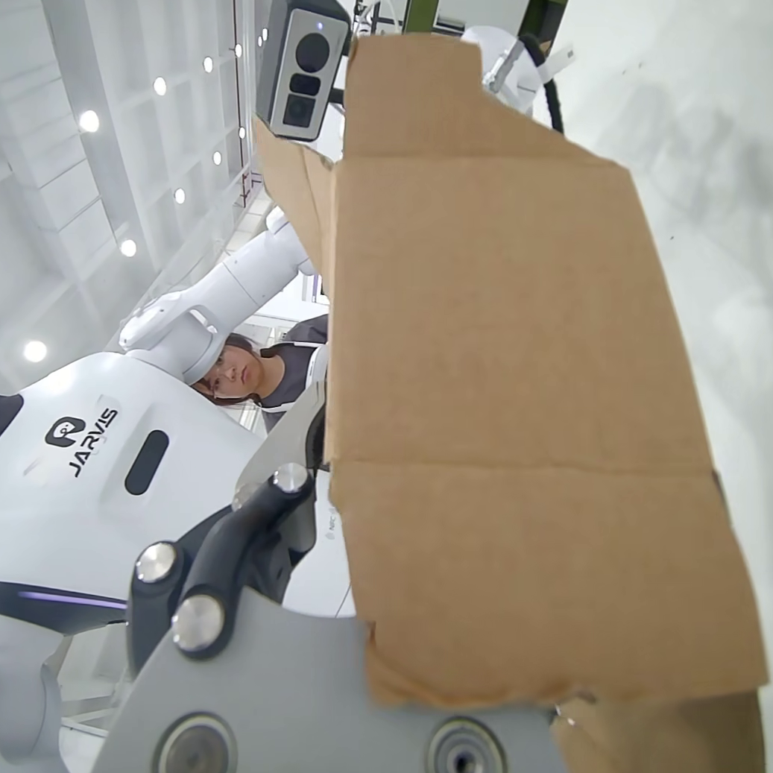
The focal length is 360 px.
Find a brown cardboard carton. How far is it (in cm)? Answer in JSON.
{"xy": [525, 493], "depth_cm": 6.2}
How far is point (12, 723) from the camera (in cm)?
26.1
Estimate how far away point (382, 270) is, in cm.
8.1
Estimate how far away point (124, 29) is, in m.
3.962
